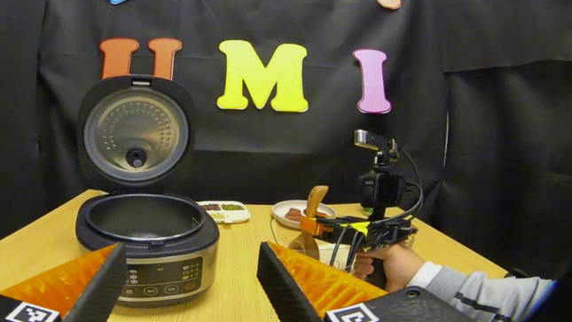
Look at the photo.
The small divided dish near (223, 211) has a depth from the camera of 84.3 centimetres.
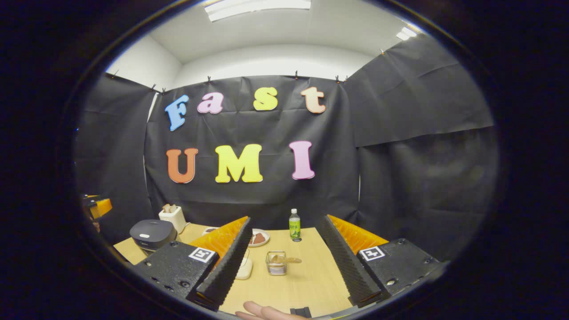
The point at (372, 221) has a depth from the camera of 81.7 centimetres.
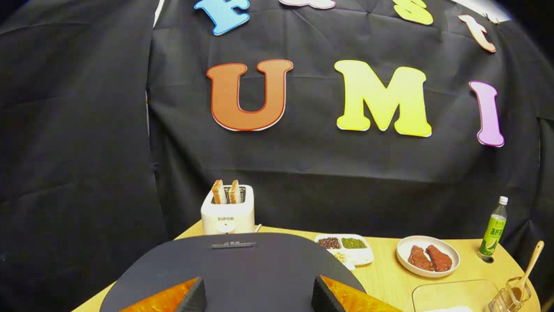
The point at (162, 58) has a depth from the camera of 63.0 centimetres.
